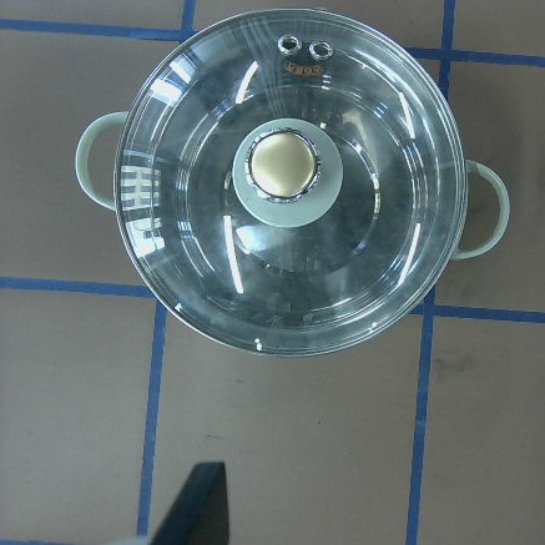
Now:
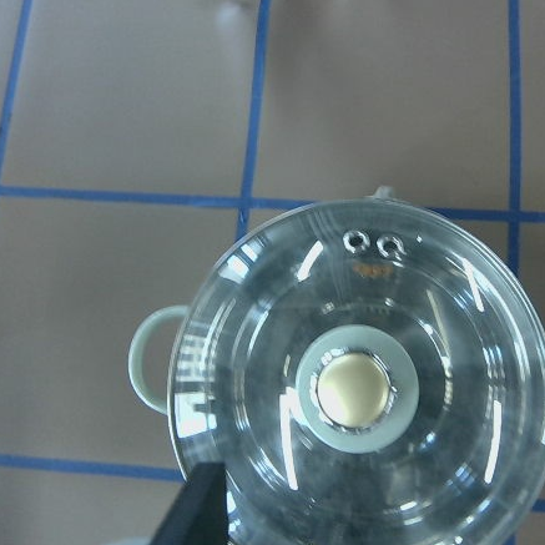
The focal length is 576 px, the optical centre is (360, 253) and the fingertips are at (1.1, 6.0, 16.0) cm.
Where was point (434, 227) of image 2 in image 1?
[363, 38]
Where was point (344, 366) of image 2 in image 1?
[275, 142]
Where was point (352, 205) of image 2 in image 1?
[286, 13]
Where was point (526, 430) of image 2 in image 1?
[439, 216]
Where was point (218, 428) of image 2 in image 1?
[160, 217]
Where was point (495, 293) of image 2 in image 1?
[415, 98]
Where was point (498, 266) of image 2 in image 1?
[420, 73]
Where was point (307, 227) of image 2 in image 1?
[242, 38]
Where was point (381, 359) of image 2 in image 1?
[308, 141]
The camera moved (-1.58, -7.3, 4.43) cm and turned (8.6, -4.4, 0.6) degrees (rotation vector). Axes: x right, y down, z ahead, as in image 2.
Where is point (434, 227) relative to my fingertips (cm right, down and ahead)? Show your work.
Match in image 1: (363, 38)
Lens distortion: small
Without the rotation = (363, 38) rotated by (-8.6, 4.4, -0.6) degrees = (405, 131)
Shift in y = 131 − 227 = -96 px
Pixels from centre = 131 − 253 = -122 px
Depth = (focal length × move down − pixels from centre × move ahead) ÷ shift = (576 × (-7.3) − (-122) × 4.43) ÷ (-96) = (-4204.8 − (-540.46)) ÷ (-96) = -3664.34 ÷ (-96) = 38.2 cm
Right of the camera = (x − centre x) × depth ÷ focal length = (434 − 360) × 38.2 ÷ 576 = 4.9 cm
Down from the camera = (y − centre y) × depth ÷ focal length = (227 − 253) × 38.2 ÷ 576 = -1.7 cm
Offset = (right, down, depth) − fingertips = (4.9, -1.7, 38.2) − (1.1, 6.0, 16.0) = (3.8, -7.7, 22.2) cm
Between the fingers? no
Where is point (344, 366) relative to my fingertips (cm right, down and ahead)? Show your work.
Match in image 1: (275, 142)
Lens distortion: small
Without the rotation = (275, 142) rotated by (-8.6, 4.4, -0.6) degrees = (320, 231)
Shift in y = 231 − 366 = -135 px
Pixels from centre = 231 − 253 = -22 px
Depth = (focal length × move down − pixels from centre × move ahead) ÷ shift = (576 × (-7.3) − (-22) × 4.43) ÷ (-135) = (-4204.8 − (-97.46)) ÷ (-135) = -4107.34 ÷ (-135) = 30.4 cm
Right of the camera = (x − centre x) × depth ÷ focal length = (344 − 360) × 30.4 ÷ 576 = -0.8 cm
Down from the camera = (y − centre y) × depth ÷ focal length = (366 − 253) × 30.4 ÷ 576 = 6.0 cm
Offset = (right, down, depth) − fingertips = (-0.8, 6.0, 30.4) − (1.1, 6.0, 16.0) = (-1.9, 0.0, 14.4) cm
Between the fingers? no
